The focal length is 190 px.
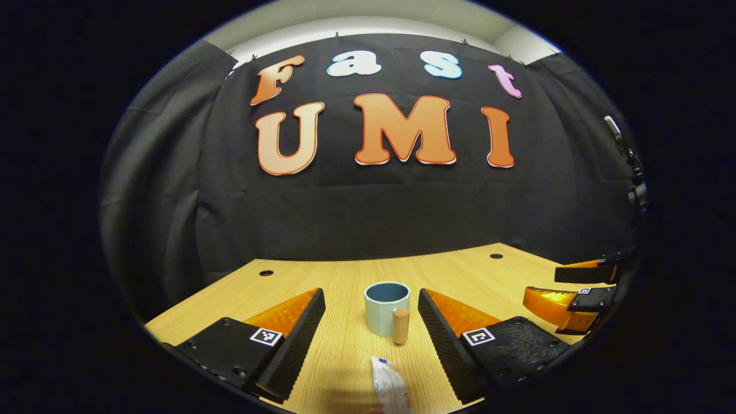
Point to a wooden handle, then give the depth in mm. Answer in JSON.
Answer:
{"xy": [401, 326], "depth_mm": 231}

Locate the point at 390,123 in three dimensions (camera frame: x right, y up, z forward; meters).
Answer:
(0.086, 0.387, 0.629)

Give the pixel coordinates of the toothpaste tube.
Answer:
[391, 390]

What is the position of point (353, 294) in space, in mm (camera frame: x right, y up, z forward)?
(-38, -257, 462)

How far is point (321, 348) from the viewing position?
0.806ft

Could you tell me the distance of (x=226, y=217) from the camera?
25.66 inches

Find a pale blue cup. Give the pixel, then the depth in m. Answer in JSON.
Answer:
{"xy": [386, 306], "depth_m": 0.262}

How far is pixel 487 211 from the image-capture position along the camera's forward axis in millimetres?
663

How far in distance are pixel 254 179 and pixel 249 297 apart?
1.784 feet

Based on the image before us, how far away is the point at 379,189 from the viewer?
670 mm

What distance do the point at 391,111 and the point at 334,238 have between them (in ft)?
2.03

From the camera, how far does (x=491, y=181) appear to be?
2.104ft

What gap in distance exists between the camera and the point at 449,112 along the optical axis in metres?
0.61

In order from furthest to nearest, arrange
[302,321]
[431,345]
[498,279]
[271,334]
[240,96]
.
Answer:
1. [240,96]
2. [498,279]
3. [431,345]
4. [302,321]
5. [271,334]

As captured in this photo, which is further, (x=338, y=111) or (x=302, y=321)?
(x=338, y=111)

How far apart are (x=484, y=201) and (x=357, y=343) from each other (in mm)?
722

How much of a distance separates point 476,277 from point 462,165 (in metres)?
0.47

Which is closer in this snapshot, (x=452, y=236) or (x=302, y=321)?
(x=302, y=321)

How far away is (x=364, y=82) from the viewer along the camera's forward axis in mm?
600

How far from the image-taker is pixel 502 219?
666mm

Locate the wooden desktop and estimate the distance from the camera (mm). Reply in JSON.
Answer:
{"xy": [345, 276], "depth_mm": 575}
